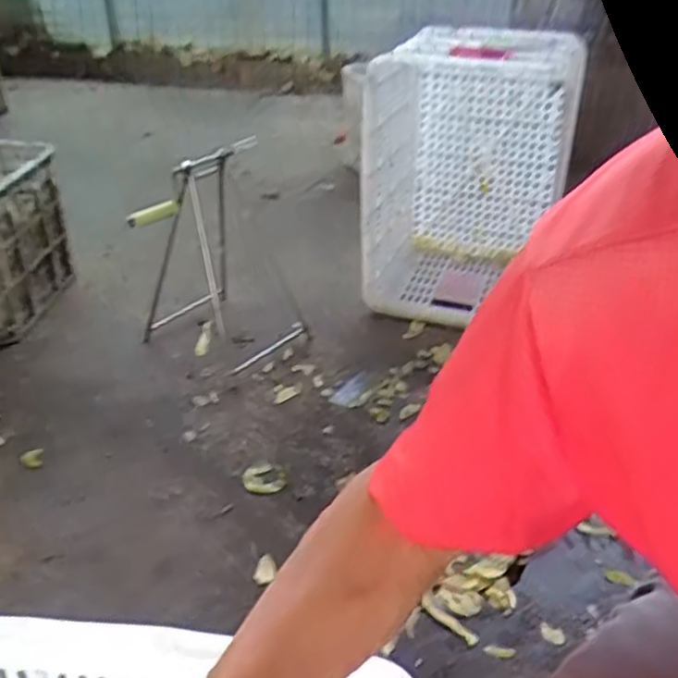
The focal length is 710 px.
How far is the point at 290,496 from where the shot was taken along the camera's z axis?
1.057 metres

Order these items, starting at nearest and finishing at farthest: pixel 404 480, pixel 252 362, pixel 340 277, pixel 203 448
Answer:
pixel 404 480, pixel 203 448, pixel 252 362, pixel 340 277

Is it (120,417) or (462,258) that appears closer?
(120,417)

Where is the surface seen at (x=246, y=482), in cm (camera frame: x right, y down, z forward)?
(-14.1, 21.8, 107.2)

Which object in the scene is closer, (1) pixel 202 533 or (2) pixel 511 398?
(2) pixel 511 398

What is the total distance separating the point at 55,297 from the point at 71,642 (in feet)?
3.674

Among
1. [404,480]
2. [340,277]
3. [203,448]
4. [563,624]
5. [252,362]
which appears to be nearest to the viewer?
[404,480]

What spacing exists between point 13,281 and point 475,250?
100.4 cm

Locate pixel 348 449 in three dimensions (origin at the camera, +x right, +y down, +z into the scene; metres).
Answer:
(0.015, 0.178, 1.131)

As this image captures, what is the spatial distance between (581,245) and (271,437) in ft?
3.048

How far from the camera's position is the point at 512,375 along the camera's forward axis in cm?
30.1

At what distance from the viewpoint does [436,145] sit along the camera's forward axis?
1.563m

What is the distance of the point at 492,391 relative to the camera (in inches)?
12.34

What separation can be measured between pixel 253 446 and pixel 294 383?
0.181 metres

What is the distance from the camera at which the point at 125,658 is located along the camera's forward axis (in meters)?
0.530

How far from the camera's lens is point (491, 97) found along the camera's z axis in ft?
4.936

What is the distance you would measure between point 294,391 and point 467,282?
51.3 cm

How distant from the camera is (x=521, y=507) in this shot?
352 mm

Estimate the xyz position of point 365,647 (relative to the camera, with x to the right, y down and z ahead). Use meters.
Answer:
(0.015, 0.176, 0.403)

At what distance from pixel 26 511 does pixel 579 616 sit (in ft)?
2.495

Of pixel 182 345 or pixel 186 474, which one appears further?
pixel 182 345

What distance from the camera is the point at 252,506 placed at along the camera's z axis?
1.038 metres

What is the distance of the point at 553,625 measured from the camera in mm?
868
